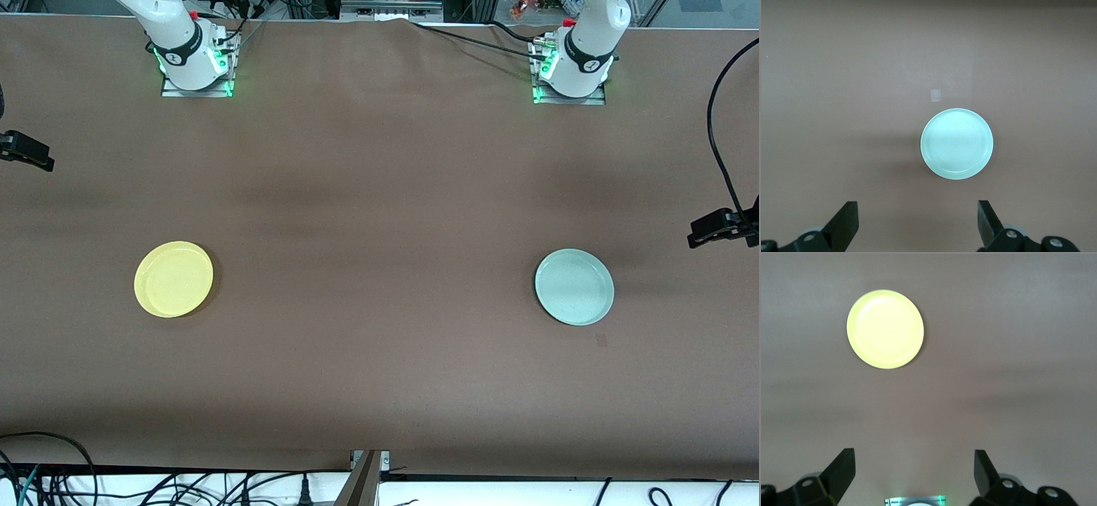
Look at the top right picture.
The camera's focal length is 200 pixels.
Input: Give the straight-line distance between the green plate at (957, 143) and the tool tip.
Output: 37.4 cm.
